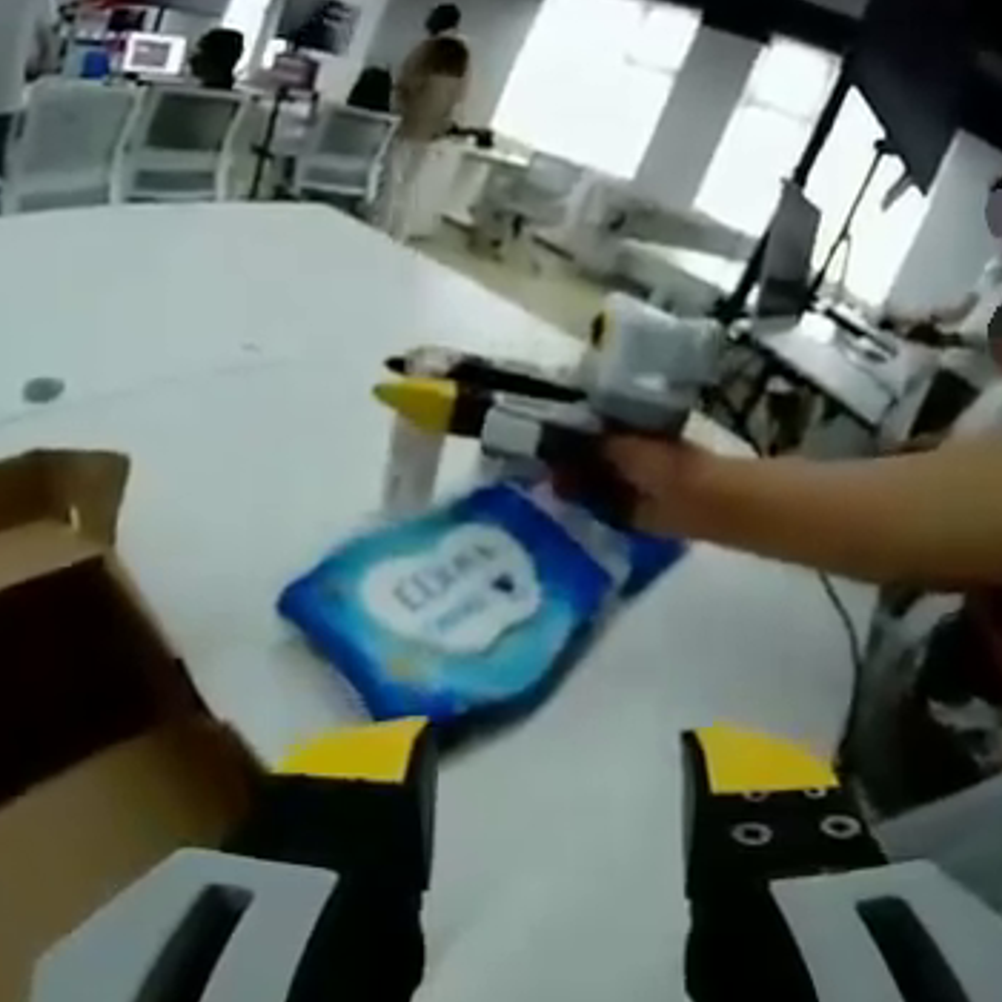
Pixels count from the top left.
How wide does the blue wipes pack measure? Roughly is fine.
12 centimetres
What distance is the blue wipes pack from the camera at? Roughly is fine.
30 centimetres
